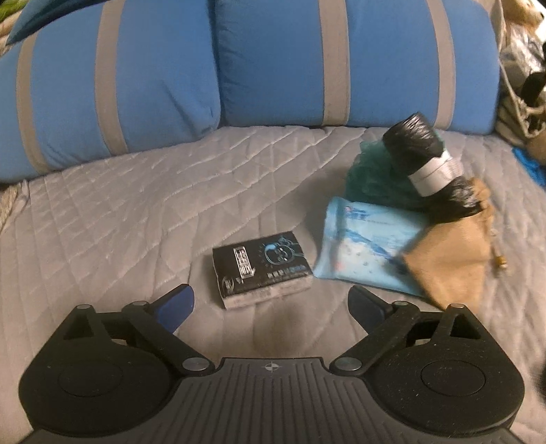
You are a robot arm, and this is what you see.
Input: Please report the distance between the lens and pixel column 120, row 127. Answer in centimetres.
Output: approx. 35.4 cm
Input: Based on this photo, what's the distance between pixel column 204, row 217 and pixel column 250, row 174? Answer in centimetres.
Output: approx. 8.8 cm
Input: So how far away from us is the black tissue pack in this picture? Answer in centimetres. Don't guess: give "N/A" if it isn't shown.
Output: approx. 18.4 cm
